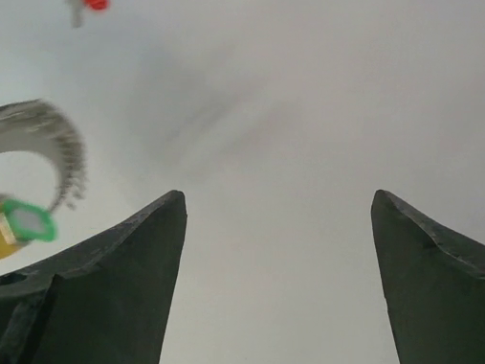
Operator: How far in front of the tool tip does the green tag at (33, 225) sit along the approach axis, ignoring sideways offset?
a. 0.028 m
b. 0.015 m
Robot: a
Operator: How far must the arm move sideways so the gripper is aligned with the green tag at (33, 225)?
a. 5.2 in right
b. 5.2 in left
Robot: b
